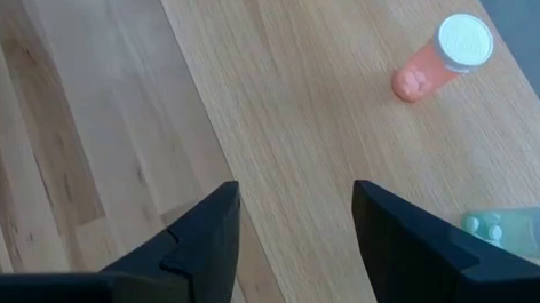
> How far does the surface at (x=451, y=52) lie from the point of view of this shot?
About 16.7 cm.
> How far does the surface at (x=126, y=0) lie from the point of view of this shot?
About 38.2 cm.
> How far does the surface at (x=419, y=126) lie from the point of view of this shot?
About 22.6 cm.
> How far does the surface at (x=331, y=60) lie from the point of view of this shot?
About 22.9 cm.
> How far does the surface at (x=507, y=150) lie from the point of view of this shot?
About 22.6 cm.
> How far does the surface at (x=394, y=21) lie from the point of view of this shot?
About 23.7 cm.
